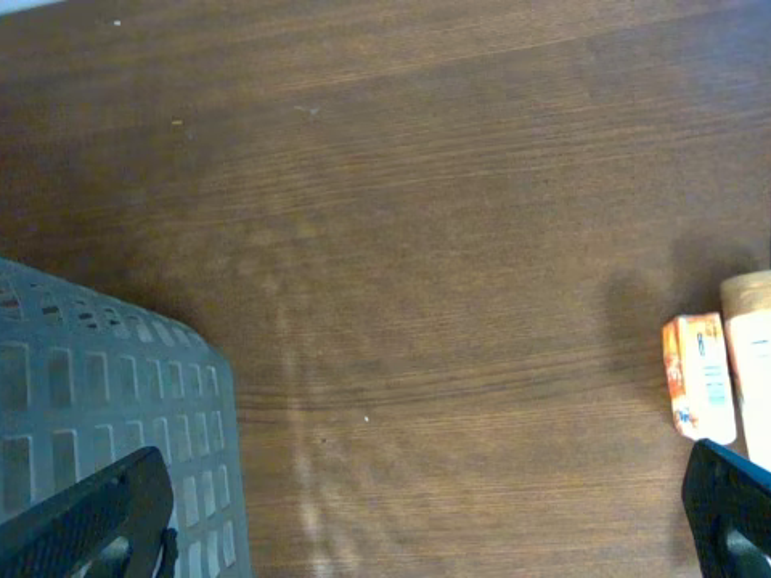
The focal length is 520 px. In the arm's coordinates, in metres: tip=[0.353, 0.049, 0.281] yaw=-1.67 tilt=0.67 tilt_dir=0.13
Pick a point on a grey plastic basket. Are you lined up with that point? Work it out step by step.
Grey plastic basket: pixel (66, 378)
Where the gripper would land if it went straight down: (498, 414)
Offset right in the image ≈ -0.175 m
Offset up in the image ≈ 0.020 m
Image right, in the arm's axes = (cos(yaw), sin(yaw)) = (cos(-1.67), sin(-1.67)) = (-0.099, -0.995)
Image up, in the arm's axes = (-sin(yaw), cos(yaw)) = (0.995, -0.099)
Move = offset right × image right + offset up × image up = -0.175 × (-0.099, -0.995) + 0.020 × (0.995, -0.099) = (0.037, 0.172) m
New position = tip + move = (0.353, 0.049) + (0.037, 0.172) = (0.390, 0.221) m
Distance to move = √(0.037² + 0.172²) = 0.176 m
Lined up (within 0.02 m)? 0.176 ≥ 0.02, so no
